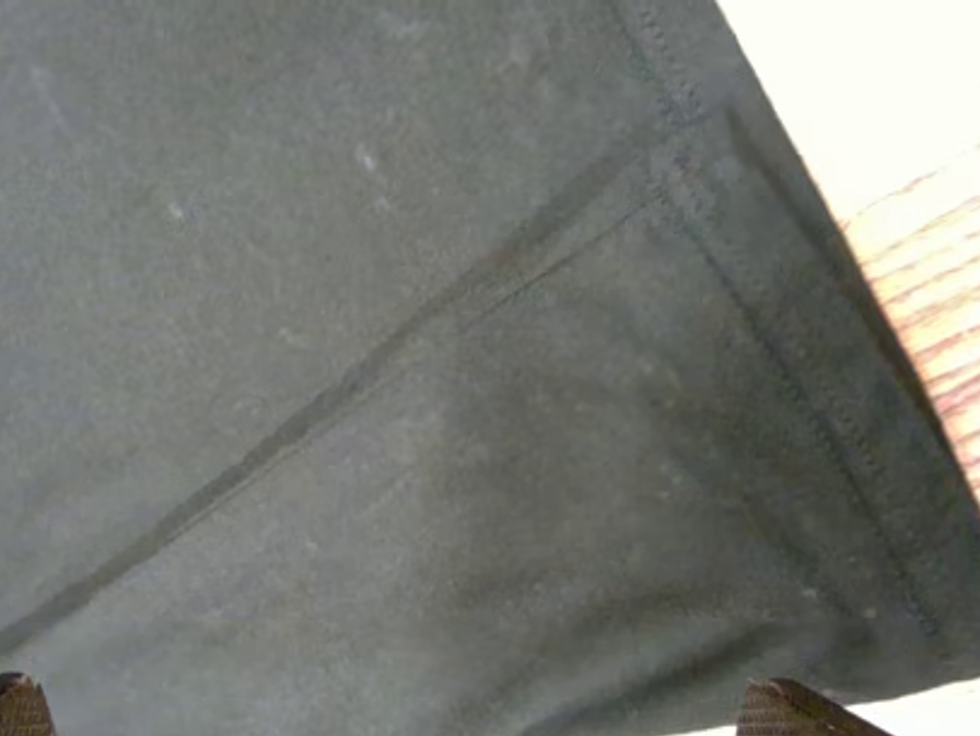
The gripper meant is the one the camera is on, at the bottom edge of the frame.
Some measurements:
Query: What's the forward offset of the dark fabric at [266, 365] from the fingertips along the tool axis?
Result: About 13.8cm.
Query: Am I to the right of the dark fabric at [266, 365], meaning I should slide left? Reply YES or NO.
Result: YES
